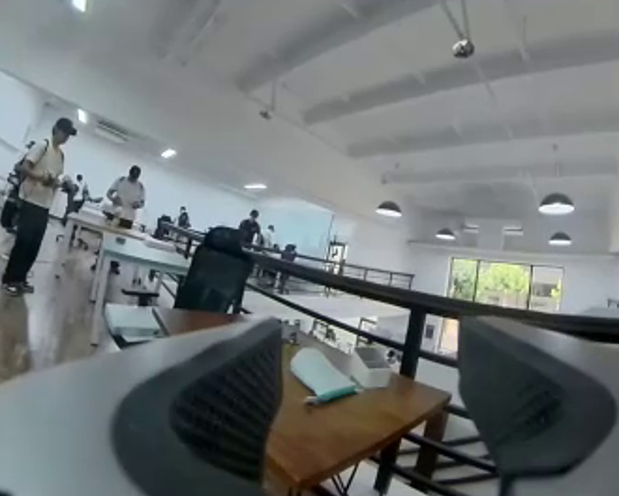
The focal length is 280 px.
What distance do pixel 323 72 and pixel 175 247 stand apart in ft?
9.996

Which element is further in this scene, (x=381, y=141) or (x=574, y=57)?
(x=381, y=141)

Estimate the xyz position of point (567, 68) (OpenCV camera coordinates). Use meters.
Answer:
(2.925, -1.952, 1.932)

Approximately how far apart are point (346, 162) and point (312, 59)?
116.01 inches

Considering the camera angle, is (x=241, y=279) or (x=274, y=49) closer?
(x=241, y=279)

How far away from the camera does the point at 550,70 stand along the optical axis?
200.9 centimetres

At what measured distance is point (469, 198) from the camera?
5.435m

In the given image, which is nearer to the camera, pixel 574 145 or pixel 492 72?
pixel 492 72

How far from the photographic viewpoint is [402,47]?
2.693 m

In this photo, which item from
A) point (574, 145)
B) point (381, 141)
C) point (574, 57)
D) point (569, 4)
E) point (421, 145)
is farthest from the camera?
point (381, 141)

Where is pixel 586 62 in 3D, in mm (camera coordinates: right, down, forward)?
(2940, -1873, 1667)

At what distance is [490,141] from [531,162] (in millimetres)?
1047

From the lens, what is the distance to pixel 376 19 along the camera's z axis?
223.1 centimetres

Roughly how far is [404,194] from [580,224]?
386.1 centimetres

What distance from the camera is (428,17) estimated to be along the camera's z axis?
210.4 centimetres

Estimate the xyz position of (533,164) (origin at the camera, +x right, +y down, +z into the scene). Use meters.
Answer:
(3.984, -1.348, 3.875)

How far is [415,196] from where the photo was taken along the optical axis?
5.995 m

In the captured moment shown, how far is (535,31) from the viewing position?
1747 millimetres

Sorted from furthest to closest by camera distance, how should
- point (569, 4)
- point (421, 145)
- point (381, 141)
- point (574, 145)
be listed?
point (381, 141) > point (421, 145) > point (574, 145) > point (569, 4)

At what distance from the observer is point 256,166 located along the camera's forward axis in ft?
15.982

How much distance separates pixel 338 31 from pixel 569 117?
11.887 ft

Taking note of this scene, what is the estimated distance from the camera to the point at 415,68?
3026 mm

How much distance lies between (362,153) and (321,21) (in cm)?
323.4
